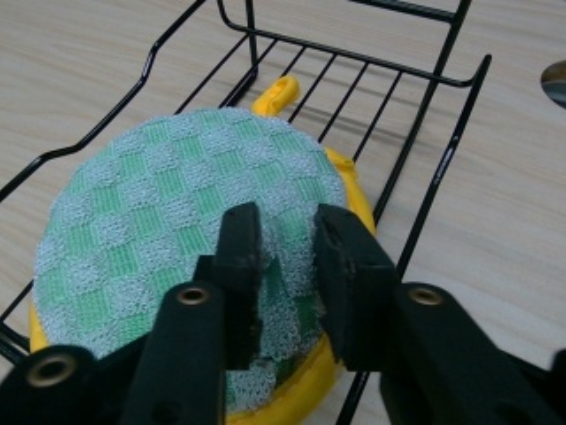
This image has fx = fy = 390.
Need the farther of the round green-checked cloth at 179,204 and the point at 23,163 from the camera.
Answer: the point at 23,163
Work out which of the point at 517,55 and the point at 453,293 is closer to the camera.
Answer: the point at 453,293
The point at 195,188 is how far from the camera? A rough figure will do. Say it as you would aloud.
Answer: one hundred twenty-four millimetres
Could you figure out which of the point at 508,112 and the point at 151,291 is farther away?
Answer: the point at 508,112
